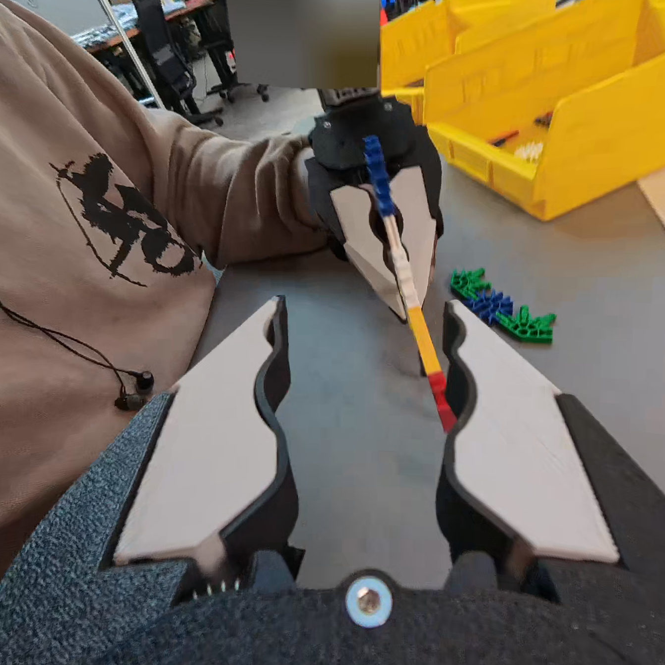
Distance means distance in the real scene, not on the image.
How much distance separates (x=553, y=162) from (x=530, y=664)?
1.139 ft

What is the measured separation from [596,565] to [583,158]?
351mm

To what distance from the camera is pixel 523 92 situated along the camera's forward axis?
463 mm

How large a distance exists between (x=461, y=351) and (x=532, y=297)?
0.22 metres

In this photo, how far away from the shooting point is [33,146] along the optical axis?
1.106ft

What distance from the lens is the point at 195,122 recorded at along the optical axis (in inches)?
157.91

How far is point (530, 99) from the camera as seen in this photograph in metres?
0.47

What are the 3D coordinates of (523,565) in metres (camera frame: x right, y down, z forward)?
(0.030, 0.037, 0.059)

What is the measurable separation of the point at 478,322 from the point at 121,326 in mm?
300

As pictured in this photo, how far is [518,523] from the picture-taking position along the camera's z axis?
0.202 ft

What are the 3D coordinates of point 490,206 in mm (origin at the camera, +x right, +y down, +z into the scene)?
(162, -127, 396)

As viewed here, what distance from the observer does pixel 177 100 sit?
3.47 m

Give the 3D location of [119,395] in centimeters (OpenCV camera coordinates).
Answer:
(-15.3, 4.7, 30.8)

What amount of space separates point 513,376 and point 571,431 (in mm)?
20

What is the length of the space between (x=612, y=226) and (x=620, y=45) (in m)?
0.31

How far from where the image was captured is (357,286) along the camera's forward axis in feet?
1.21

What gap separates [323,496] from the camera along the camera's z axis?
9.26 inches

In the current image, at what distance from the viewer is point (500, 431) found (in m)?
0.08
